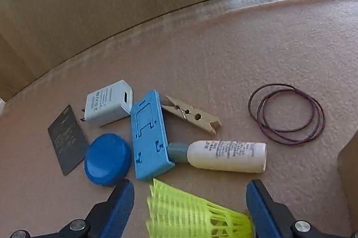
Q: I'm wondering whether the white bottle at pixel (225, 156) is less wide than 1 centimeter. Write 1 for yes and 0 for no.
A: 0
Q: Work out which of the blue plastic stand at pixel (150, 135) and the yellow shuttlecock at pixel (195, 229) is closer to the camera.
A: The yellow shuttlecock is closest.
